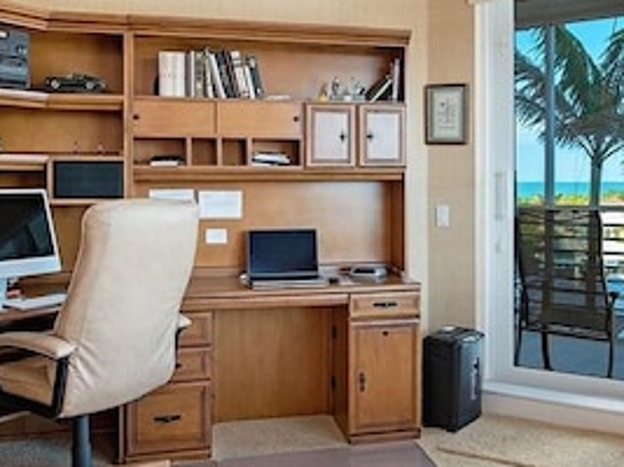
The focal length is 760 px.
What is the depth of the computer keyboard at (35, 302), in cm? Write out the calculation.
Edge pixels: (4, 300), (64, 301)
Actual size: about 26.0 cm
Size in pixels = sqrt((64 - 4)^2 + (301 - 300)^2) = 60 px
Distance from the camera = focal length * actual size / size in pixels = 760 * 26.0 / 60 = 329.3 cm
